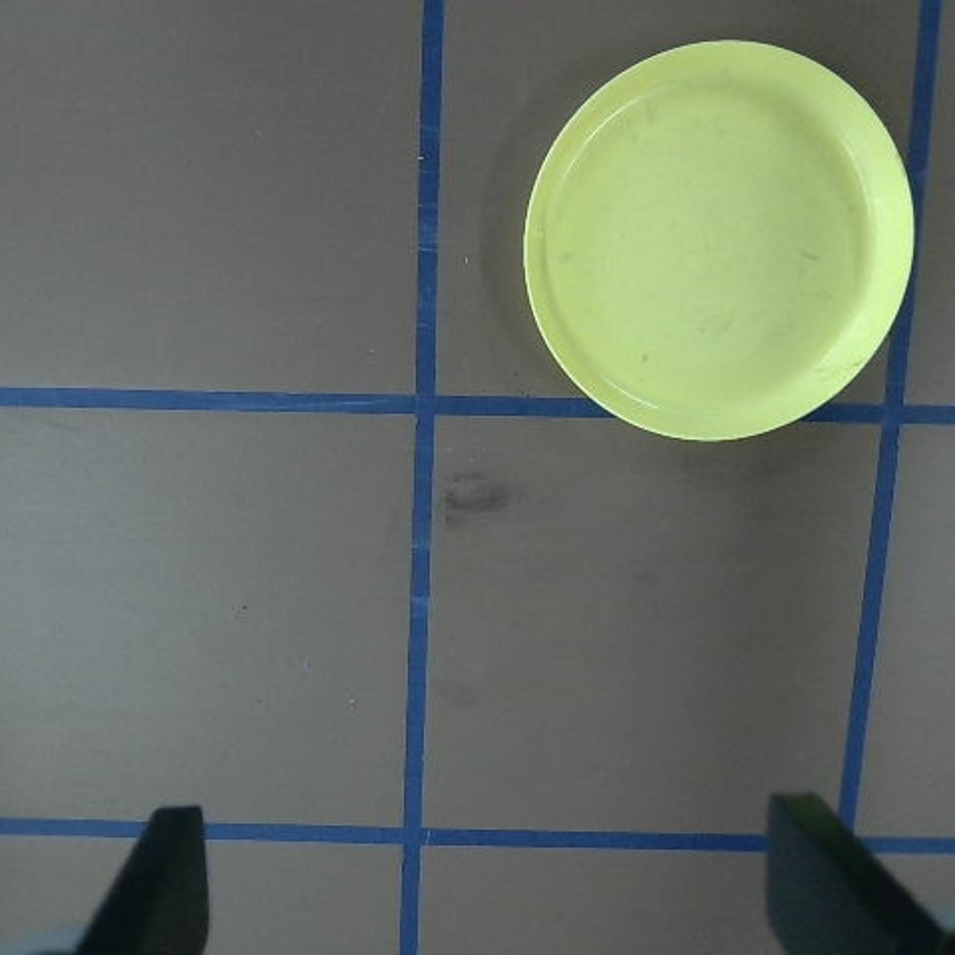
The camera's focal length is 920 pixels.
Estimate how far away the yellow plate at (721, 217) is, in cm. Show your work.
Actual span ≈ 18.5 cm
Opposite edges: (718, 42), (718, 438)
Span in the image = 438 − 42 = 396 px
Depth = focal length × actual span ÷ span in the image = 920 × 18.5 ÷ 396 = 43.0 cm
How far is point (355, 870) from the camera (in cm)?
51.5
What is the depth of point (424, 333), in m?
0.464
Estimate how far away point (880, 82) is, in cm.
44.1
